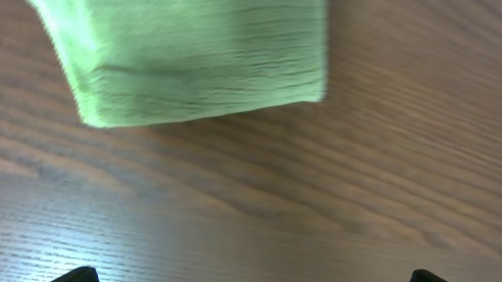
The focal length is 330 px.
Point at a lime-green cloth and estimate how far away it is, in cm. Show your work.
Pixel: (180, 51)
Opposite edges: (58, 55), (324, 55)
Size in the image = 324 - 58 = 266 px
True size: about 16.5 cm
Depth = focal length * true size / size in the image = 330 * 16.5 / 266 = 20.5 cm
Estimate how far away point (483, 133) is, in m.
0.302
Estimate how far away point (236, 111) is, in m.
0.215
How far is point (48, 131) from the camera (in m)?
0.206
